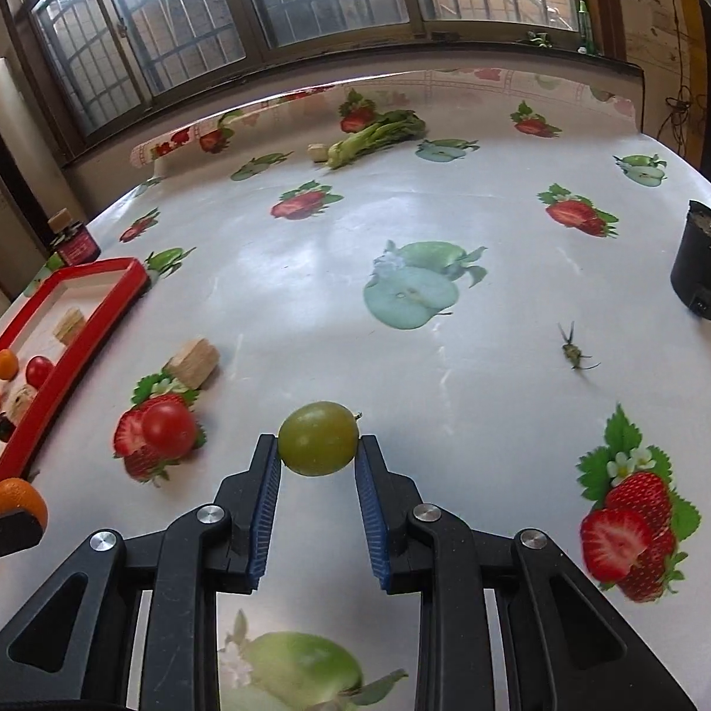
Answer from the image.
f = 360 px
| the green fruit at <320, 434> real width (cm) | 3 |
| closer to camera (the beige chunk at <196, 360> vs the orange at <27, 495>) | orange |
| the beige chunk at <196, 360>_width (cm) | 3 |
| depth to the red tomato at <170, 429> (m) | 0.17 |
